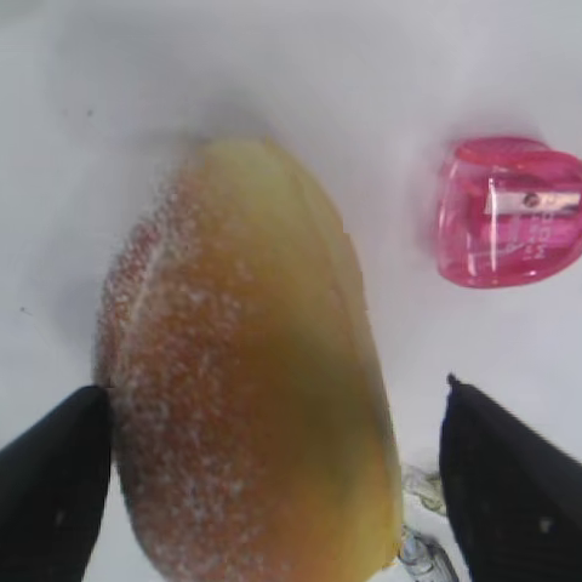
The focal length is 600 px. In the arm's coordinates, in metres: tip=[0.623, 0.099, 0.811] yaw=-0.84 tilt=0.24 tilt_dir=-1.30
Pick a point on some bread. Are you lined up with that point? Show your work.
Bread: pixel (247, 377)
Where the gripper would land: (277, 427)
Gap right in the image ≈ -0.008 m
Gap up in the image ≈ 0.022 m
Image right, in the arm's axes = (cos(yaw), sin(yaw)) = (cos(-0.84), sin(-0.84)) = (0.667, -0.745)
Image up, in the arm's axes = (-sin(yaw), cos(yaw)) = (0.745, 0.667)
Move = gap right * image right + gap up * image up = -0.008 * (0.667, -0.745) + 0.022 * (0.745, 0.667) = (0.011, 0.021) m
Goal = tip + move = (0.623, 0.099) + (0.011, 0.021) = (0.634, 0.120) m
Length of the move = sqrt(0.011^2 + 0.021^2) = 0.024 m
Lined up (within 0.02 m)? 0.024 >= 0.02, so no
